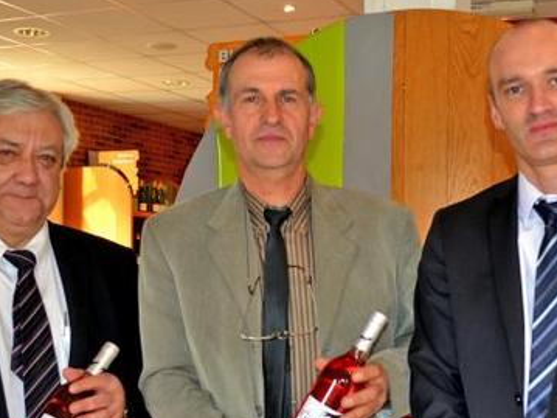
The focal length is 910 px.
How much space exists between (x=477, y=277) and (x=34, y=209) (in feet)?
2.69

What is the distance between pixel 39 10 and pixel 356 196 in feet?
18.3

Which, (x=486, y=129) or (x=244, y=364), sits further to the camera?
(x=486, y=129)

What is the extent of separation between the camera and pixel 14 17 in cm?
710

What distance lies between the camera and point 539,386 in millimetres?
1453

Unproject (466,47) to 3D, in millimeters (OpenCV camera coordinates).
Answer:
(598, -512, 2910)

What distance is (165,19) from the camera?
6.99 m

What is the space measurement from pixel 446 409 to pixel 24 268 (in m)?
0.82

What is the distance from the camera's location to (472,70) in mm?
2902

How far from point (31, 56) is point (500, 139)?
6423mm

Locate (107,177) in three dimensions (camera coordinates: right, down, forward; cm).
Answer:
(-152, -27, 832)

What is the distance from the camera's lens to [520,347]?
148 centimetres

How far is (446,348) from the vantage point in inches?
61.3

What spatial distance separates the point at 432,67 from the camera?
2923 millimetres

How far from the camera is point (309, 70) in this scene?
5.61 feet

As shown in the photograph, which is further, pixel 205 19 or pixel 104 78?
pixel 104 78

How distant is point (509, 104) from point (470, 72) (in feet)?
4.59

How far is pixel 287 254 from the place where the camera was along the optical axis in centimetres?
165

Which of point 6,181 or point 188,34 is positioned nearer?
point 6,181

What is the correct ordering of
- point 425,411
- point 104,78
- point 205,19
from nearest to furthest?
point 425,411 → point 205,19 → point 104,78

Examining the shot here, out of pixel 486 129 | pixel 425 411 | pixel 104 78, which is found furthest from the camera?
pixel 104 78

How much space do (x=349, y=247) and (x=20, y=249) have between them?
2.05 ft

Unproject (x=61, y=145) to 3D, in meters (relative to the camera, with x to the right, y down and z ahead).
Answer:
(-0.41, -0.12, 1.79)
